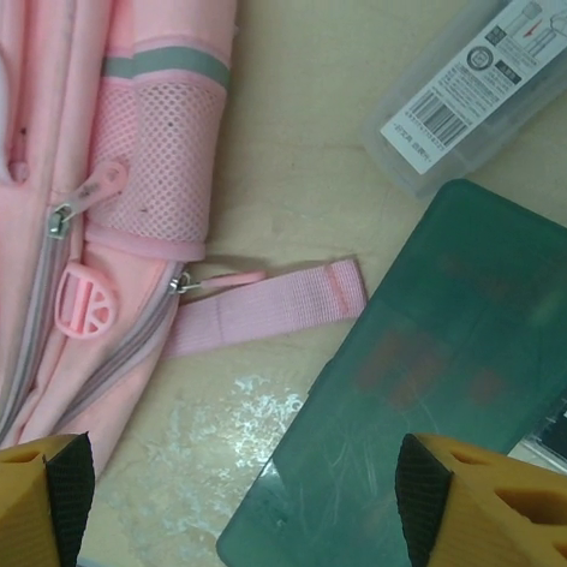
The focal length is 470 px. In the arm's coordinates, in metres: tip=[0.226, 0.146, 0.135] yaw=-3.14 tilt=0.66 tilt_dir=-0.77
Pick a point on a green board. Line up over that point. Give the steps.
Green board: at (436, 385)
Where the gripper would land: (376, 365)
Gap right in the picture ≈ 0.022 m
Gap up in the picture ≈ -0.005 m
Picture right, in the arm's axes = (cos(yaw), sin(yaw)) = (cos(-3.14), sin(-3.14)) = (-1.000, -0.002)
Picture up, in the arm's axes = (-sin(yaw), cos(yaw)) = (0.002, -1.000)
Move = gap right × picture right + gap up × picture up = 0.022 × (-1.000, -0.002) + (-0.005) × (0.002, -1.000) = (-0.022, 0.005) m
Goal = tip + move = (0.226, 0.146) + (-0.022, 0.005) = (0.204, 0.151) m
Distance to move = √((-0.022)² + 0.005²) = 0.023 m
Lined up to begin with (within 0.02 m)? 0.023 ≥ 0.02, so no
